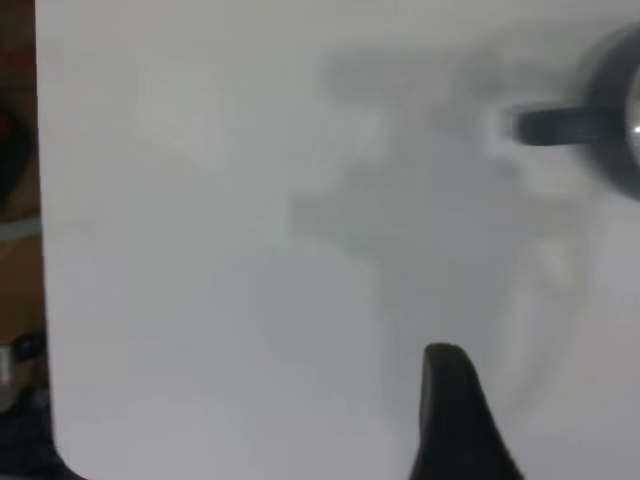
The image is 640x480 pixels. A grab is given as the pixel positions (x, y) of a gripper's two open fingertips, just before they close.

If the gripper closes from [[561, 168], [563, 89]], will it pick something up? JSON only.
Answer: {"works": true}

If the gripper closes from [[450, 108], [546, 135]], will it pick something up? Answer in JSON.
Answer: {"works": false, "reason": "finger_hits_object"}

